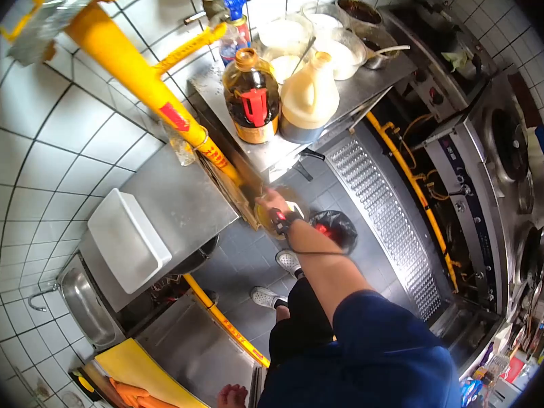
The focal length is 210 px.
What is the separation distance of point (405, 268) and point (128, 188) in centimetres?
168.8

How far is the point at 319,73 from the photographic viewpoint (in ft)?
0.94

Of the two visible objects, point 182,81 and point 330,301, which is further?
point 182,81

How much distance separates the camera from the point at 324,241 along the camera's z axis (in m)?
0.45

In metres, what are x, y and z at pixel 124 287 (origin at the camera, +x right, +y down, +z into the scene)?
(-0.391, 0.227, 0.425)

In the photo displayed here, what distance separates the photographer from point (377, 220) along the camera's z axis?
1.27 m

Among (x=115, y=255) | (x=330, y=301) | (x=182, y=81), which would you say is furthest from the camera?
(x=182, y=81)

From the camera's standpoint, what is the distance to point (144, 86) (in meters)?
0.23

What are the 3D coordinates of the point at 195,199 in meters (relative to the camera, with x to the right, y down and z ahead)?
(-0.206, -0.011, 0.537)

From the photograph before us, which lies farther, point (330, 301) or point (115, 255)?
point (115, 255)

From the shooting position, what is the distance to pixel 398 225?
1.27 meters

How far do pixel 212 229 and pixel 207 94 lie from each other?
15.55 inches

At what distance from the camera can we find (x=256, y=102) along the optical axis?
13.07 inches

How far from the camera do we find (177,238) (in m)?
0.53

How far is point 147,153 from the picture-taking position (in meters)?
0.54

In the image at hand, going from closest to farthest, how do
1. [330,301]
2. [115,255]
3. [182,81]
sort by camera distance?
1. [330,301]
2. [115,255]
3. [182,81]

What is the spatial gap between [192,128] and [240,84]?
6.81 inches

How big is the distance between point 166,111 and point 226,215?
30.7 cm

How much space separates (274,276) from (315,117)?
108.9cm

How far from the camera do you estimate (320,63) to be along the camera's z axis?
269mm

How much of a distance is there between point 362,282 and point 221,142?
2.423ft

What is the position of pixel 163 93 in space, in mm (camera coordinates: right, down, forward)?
(-176, -181, 273)
